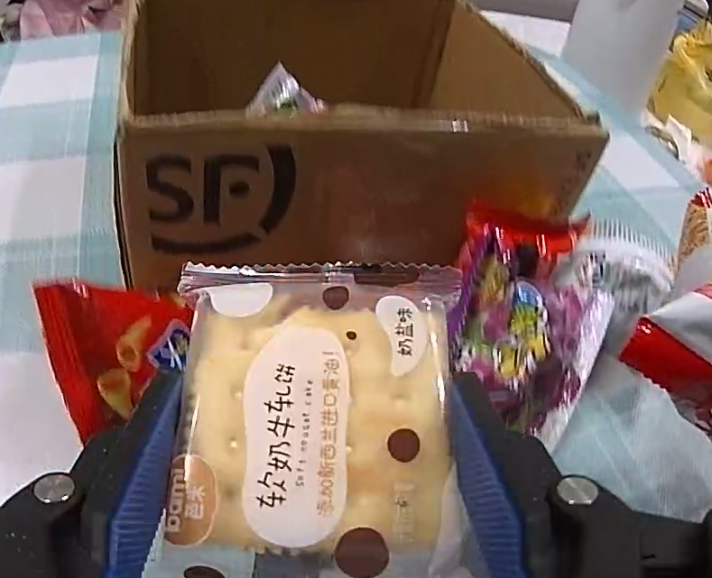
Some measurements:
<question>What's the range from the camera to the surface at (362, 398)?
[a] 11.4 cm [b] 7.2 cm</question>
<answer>a</answer>
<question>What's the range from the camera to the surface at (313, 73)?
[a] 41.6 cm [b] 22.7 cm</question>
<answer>a</answer>
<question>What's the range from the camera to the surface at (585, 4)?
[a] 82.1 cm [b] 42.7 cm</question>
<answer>a</answer>
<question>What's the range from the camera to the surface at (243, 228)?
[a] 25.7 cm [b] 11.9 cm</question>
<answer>a</answer>
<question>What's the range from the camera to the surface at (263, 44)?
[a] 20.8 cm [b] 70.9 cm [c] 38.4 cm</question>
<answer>c</answer>
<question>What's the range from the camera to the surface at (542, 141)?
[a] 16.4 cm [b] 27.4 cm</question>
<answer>b</answer>
